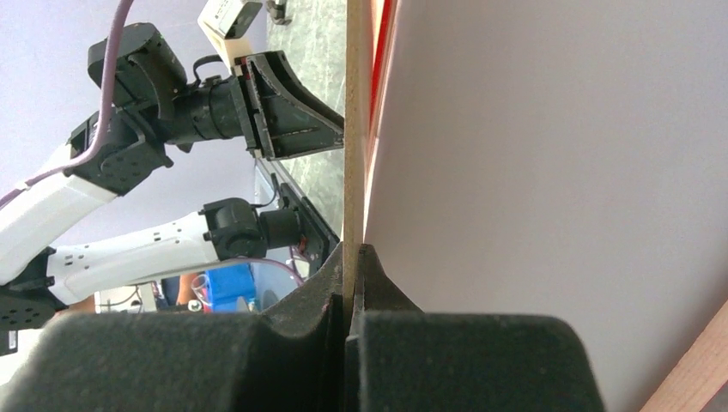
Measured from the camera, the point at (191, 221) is 52.8 centimeters away.
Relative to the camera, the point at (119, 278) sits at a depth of 49.0 centimeters.
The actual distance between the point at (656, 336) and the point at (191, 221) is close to 52.8 centimeters.
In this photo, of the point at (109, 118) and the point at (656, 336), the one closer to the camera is the point at (656, 336).
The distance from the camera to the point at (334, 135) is 37.9 centimeters.
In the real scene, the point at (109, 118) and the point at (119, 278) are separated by 24.2 centimeters, point to point.
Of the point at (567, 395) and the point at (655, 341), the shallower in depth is the point at (567, 395).
